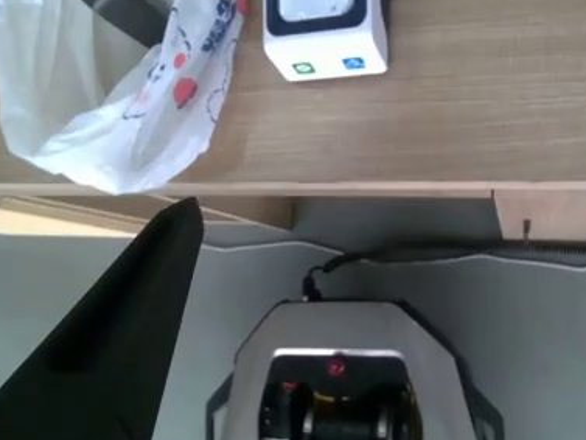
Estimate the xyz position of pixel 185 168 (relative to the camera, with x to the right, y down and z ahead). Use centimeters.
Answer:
(-9.8, -4.8, 50.0)

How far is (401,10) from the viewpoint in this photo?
17.24 inches

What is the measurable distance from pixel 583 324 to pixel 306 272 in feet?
2.049

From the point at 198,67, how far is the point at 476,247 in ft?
2.679

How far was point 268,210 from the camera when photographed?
1.139m

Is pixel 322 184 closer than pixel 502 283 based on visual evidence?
Yes

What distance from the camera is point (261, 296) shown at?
4.126ft

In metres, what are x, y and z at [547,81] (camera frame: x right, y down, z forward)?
(0.201, -0.110, 0.382)

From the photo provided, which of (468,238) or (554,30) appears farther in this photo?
(468,238)

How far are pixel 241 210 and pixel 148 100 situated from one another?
0.600 m

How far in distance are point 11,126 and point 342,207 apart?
79.9 centimetres

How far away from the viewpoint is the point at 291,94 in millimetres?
469

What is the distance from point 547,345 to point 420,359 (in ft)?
1.131

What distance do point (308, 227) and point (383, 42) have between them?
840mm

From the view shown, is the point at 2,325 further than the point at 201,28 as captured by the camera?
Yes

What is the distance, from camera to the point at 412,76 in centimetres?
42.5

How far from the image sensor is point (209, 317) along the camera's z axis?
130.3 centimetres

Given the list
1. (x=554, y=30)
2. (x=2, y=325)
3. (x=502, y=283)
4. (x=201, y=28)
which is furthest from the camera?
(x=2, y=325)

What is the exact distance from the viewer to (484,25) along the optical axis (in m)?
0.408

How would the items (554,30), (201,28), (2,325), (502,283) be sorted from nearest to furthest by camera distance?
1. (554,30)
2. (201,28)
3. (502,283)
4. (2,325)

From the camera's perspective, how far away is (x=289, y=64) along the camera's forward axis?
0.439 meters

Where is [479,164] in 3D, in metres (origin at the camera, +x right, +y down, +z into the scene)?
(0.150, -0.045, 0.393)

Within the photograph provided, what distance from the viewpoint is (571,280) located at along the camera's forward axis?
1.026 m
